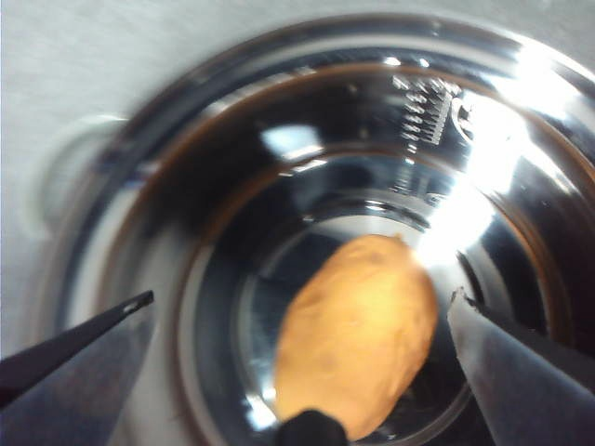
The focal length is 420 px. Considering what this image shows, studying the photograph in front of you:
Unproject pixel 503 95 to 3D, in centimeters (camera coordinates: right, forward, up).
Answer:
(8.0, 16.9, 5.1)

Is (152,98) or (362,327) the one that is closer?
(362,327)

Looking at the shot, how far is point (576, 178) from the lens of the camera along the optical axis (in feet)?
0.53

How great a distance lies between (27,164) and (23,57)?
0.395 ft

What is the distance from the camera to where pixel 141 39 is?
0.38m

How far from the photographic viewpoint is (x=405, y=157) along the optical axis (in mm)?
230

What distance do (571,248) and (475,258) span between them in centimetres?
5.9

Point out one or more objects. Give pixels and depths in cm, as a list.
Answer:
- golden-brown potato (358,329): 16.1 cm

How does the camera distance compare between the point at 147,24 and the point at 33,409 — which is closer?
the point at 33,409

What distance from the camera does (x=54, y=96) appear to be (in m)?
0.37

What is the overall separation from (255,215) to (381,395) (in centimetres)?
12.6

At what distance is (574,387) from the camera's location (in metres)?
0.08

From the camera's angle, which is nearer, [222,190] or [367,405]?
[367,405]

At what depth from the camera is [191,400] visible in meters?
0.21

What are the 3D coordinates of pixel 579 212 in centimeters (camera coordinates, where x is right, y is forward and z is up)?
(10.9, 16.7, 0.4)

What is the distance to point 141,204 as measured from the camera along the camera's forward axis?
0.19m

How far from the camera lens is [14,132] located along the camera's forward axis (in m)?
0.36

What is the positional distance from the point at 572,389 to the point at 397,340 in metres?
0.08
